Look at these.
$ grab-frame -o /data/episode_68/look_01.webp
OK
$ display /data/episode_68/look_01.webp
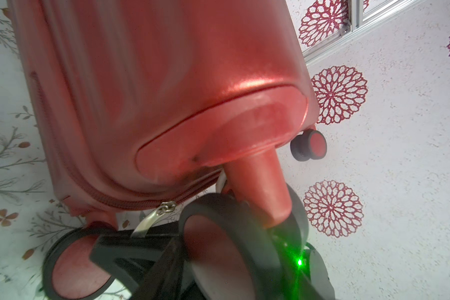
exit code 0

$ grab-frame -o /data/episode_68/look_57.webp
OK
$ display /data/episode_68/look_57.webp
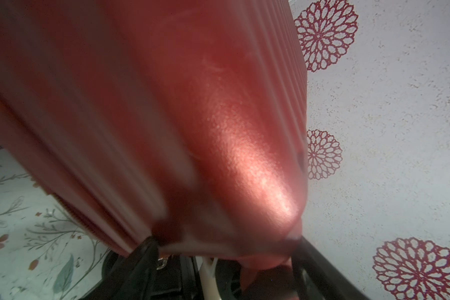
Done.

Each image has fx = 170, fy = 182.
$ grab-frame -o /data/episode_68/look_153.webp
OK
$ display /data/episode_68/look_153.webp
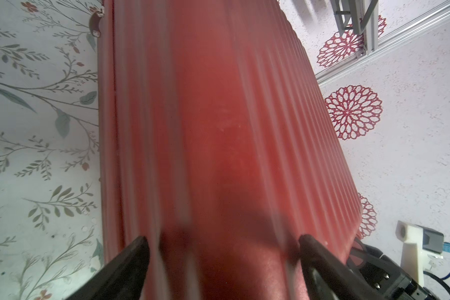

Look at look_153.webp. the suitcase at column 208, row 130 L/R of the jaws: Left.
